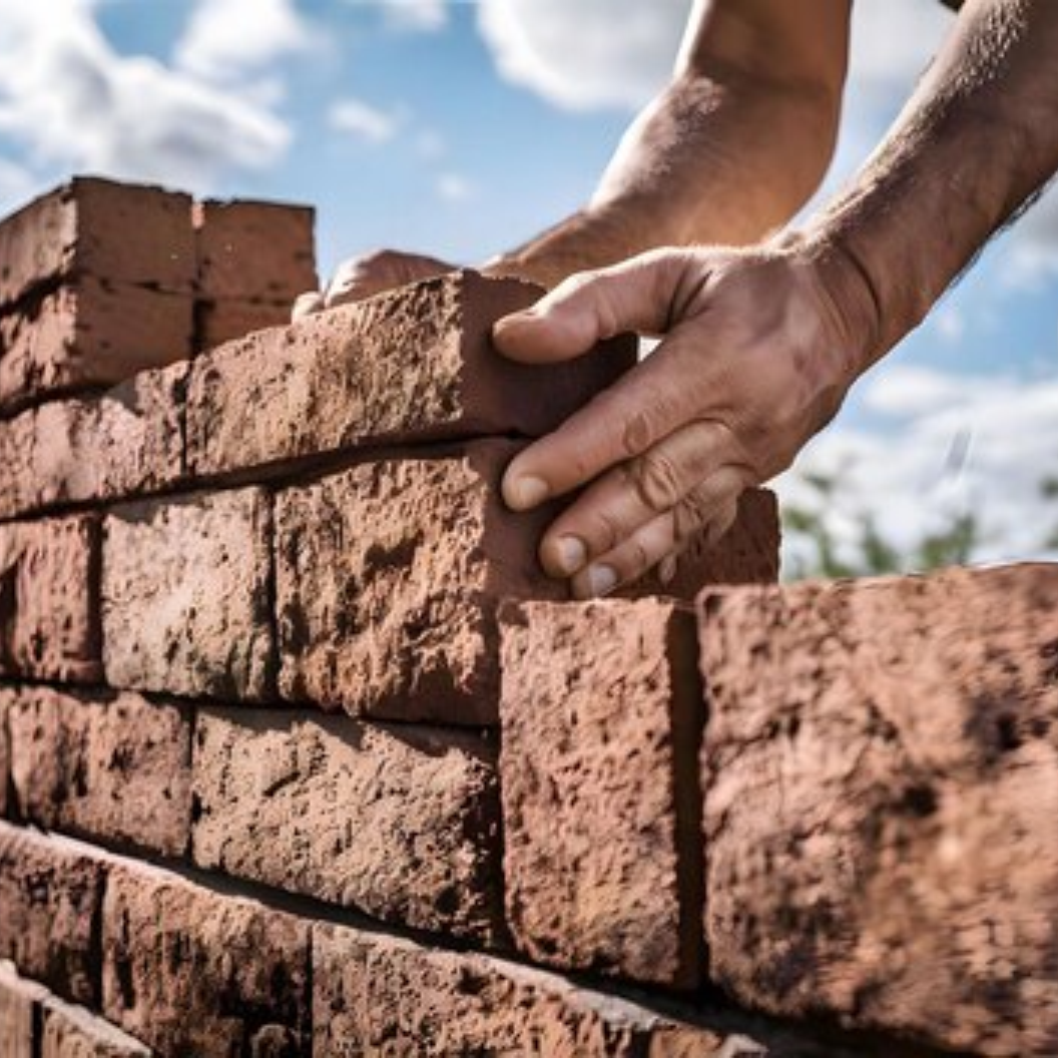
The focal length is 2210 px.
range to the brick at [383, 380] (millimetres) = 904
